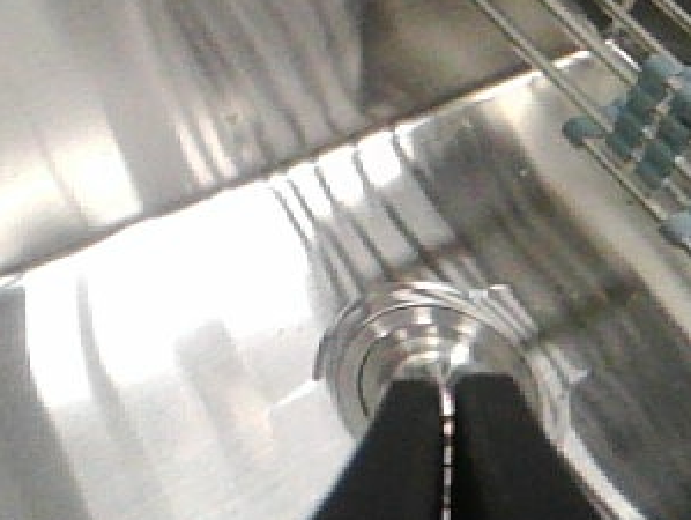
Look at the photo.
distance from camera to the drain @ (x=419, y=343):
0.630 m
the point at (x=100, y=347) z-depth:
0.595 m
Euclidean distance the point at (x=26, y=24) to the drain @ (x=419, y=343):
0.268 m
